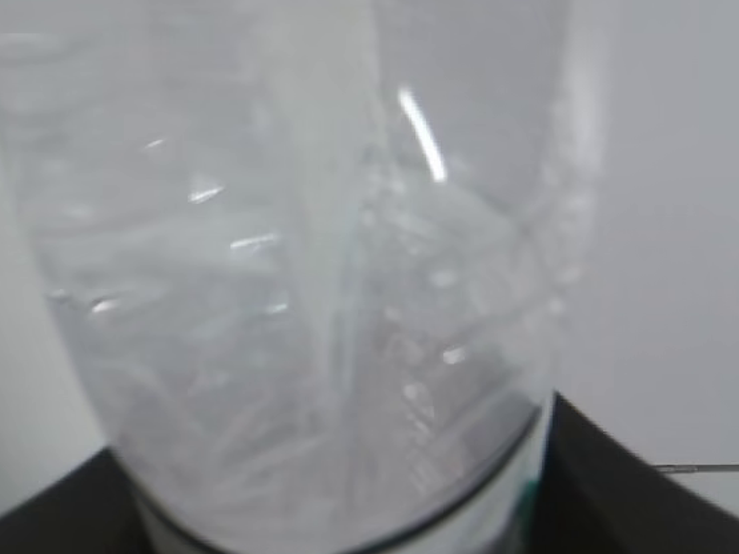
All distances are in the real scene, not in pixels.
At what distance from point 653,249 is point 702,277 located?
0.092 feet

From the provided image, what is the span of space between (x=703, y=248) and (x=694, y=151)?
5.3cm

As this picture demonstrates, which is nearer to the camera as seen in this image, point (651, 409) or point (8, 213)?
point (8, 213)

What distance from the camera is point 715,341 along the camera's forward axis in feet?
1.14

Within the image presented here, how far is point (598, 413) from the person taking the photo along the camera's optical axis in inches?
14.04

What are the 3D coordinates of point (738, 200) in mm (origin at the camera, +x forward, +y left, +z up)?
(351, -196, 41)

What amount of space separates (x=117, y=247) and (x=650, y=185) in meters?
0.28

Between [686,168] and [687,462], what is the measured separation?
0.509 ft

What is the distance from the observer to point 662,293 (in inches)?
13.99

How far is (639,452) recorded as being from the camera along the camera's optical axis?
0.35 metres

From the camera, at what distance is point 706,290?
35.1 centimetres

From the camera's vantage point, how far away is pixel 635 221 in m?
0.36

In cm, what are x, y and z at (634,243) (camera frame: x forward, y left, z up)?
(36.0, -14.5, 1.9)

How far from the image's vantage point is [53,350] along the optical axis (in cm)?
24.7

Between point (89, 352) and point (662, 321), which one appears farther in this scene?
point (662, 321)

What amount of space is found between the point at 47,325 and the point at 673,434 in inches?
11.94

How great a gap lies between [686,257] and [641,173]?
5.1 cm

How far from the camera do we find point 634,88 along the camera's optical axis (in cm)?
36.7

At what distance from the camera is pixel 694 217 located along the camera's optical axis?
1.165ft

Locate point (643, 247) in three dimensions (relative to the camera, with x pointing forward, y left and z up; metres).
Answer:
(0.359, -0.149, 0.017)
